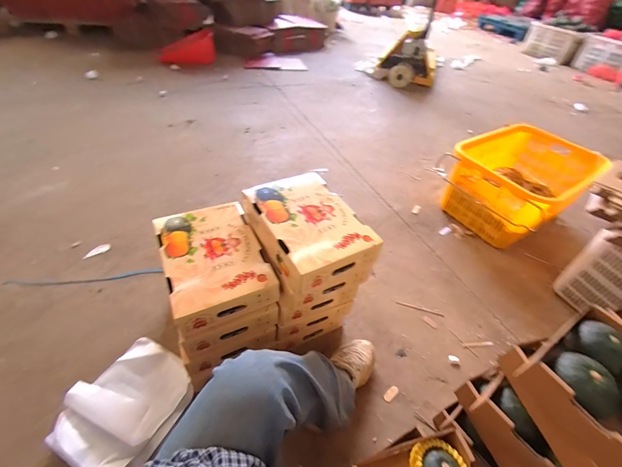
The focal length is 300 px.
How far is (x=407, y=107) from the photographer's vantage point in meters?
2.111

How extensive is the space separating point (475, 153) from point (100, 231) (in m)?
1.495

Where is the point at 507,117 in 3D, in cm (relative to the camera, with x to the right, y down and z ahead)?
(141.2, -83.2, 212.0)

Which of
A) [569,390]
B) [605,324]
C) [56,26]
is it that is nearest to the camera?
[569,390]

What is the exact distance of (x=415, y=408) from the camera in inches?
29.96

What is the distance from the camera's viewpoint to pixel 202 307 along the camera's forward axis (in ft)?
1.943

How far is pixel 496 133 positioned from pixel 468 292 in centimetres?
70.3

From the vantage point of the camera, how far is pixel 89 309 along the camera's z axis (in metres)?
0.829

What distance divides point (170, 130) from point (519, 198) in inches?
65.42

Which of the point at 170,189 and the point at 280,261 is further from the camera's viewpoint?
the point at 170,189

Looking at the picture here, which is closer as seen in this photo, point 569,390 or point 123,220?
point 569,390

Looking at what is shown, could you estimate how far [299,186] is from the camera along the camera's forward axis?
0.785 metres

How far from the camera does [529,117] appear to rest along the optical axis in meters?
2.116

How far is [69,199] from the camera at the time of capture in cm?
104.0

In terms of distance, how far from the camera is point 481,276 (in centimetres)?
109.4

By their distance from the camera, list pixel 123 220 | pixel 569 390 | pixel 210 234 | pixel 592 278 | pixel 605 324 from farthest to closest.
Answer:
pixel 123 220
pixel 592 278
pixel 210 234
pixel 605 324
pixel 569 390

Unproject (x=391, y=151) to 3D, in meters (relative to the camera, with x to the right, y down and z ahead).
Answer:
(0.451, -0.463, 1.662)

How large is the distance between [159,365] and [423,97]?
2.367 m

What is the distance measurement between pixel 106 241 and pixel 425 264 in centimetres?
114.5

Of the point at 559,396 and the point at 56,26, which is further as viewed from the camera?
the point at 56,26

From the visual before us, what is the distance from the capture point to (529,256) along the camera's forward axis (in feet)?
3.792

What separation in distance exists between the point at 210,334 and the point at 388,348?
520mm

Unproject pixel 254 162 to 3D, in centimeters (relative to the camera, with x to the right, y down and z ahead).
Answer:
(-27.9, -35.3, 146.3)
